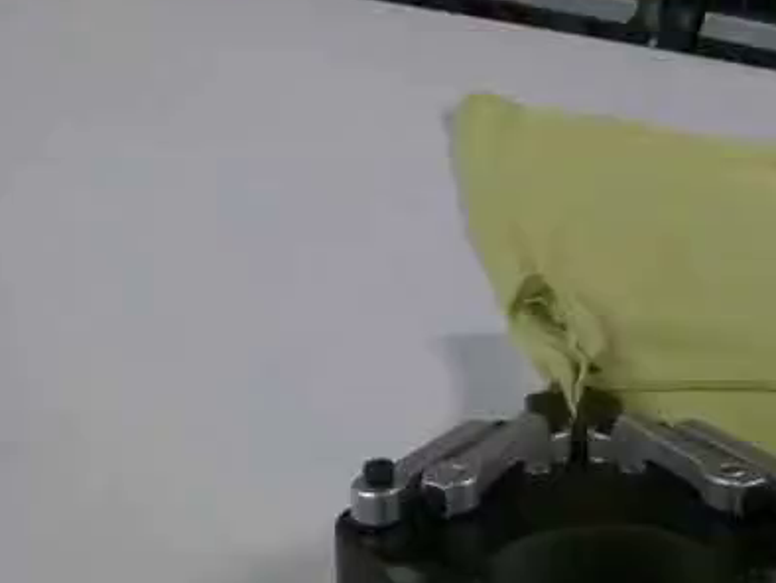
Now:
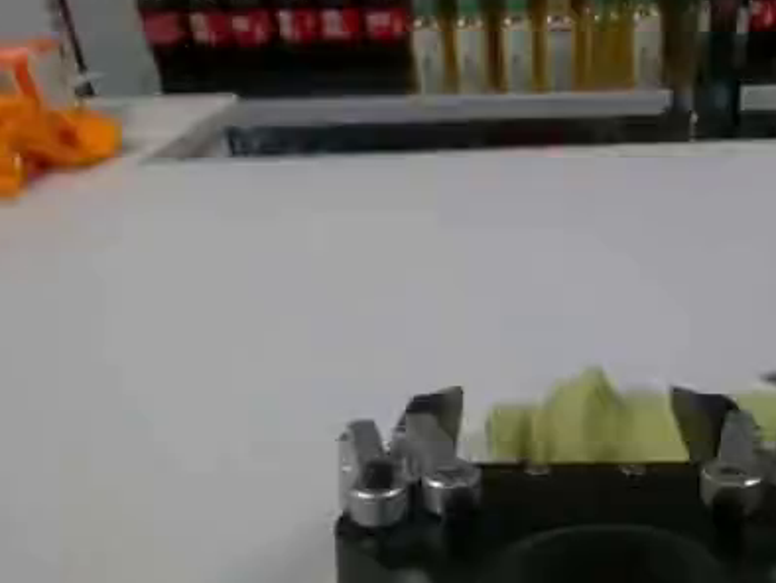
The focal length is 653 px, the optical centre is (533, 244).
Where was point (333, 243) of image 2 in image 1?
[275, 67]
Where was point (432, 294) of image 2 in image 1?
[371, 133]
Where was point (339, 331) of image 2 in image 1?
[273, 149]
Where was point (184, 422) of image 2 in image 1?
[102, 202]
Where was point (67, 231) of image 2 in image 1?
out of view
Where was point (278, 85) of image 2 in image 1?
out of view
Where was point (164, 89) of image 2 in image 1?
out of view
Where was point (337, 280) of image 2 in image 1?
[275, 103]
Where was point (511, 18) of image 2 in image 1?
out of view
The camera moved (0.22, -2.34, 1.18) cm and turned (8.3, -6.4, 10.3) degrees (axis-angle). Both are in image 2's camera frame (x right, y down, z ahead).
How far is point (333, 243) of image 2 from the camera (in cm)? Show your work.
Match in image 1: (275, 67)
Lens distortion: small
With the camera's turn undone = (275, 67) rotated by (-8.3, 6.4, -10.3) degrees = (343, 209)
Parallax in y = 209 - 243 = -34 px
Pixels from centre = 209 - 244 = -35 px
Depth = (focal length * move down - pixels from centre * move ahead) / parallax = (653 * (-2.34) - (-35) * 1.18) / (-34) = (-1528.02 - (-41.3)) / (-34) = -1486.72 / (-34) = 43.7 cm
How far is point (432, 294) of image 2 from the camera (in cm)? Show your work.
Match in image 1: (371, 133)
Lens distortion: small
With the camera's turn undone = (371, 133) rotated by (-8.3, 6.4, -10.3) degrees = (440, 253)
Parallax in y = 253 - 294 = -41 px
Pixels from centre = 253 - 244 = 9 px
Depth = (focal length * move down - pixels from centre * move ahead) / parallax = (653 * (-2.34) - 9 * 1.18) / (-41) = (-1528.02 - 10.62) / (-41) = -1538.64 / (-41) = 37.5 cm
